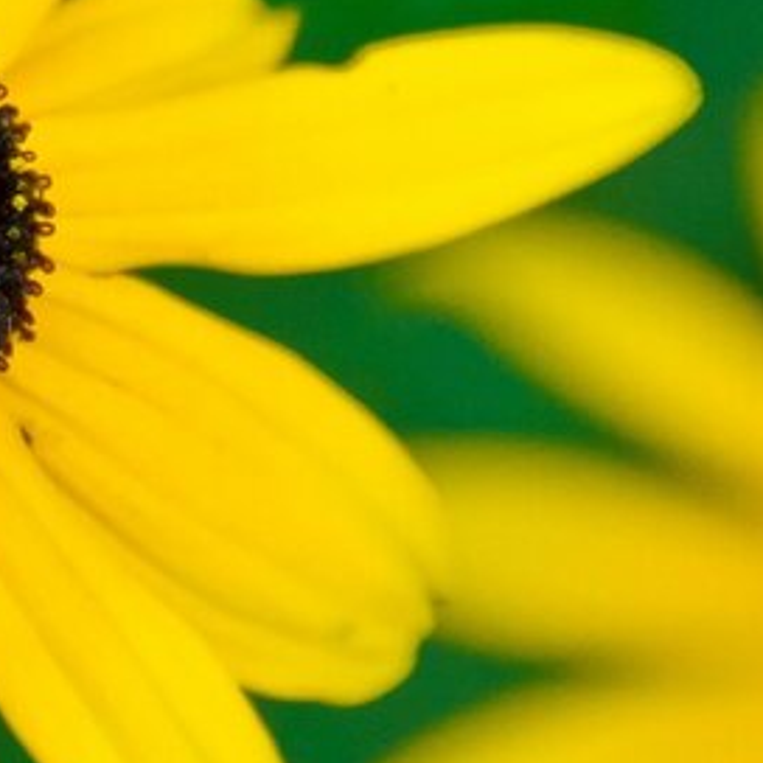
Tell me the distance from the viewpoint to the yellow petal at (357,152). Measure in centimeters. 14.5 centimeters.
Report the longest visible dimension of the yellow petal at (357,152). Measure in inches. 0.9 inches.
